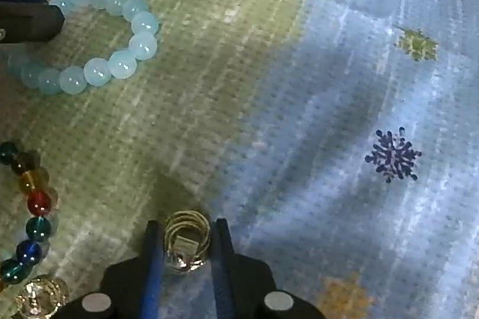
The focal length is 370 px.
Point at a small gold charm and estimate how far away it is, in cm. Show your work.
Position in the image: (184, 229)
Opposite edges: (187, 210), (187, 271)
Size in the image = 271 - 210 = 61 px
Real size ~ 2.1 cm
Distance = focal length * real size / size in the image = 370 * 2.1 / 61 = 12.7 cm
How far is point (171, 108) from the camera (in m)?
0.137
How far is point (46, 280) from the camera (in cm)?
11.5
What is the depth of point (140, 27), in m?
0.152
